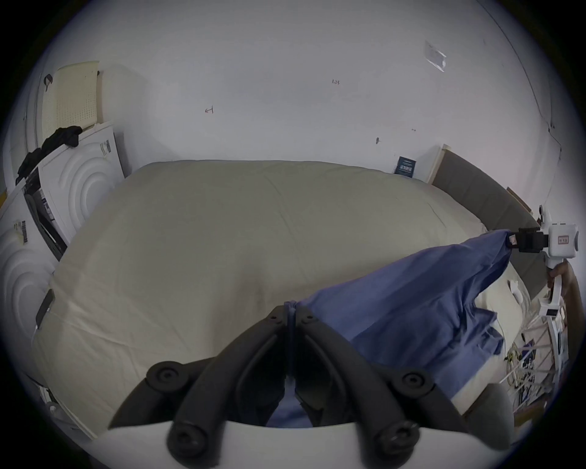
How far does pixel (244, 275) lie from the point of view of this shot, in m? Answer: 0.318 m
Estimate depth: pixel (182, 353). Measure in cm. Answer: 19.2 cm
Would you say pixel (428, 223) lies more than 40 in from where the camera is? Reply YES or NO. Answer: NO
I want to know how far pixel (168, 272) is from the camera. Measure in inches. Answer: 11.5 in
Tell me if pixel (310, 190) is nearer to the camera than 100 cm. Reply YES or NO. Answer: YES
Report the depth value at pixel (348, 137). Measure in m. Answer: 0.878 m
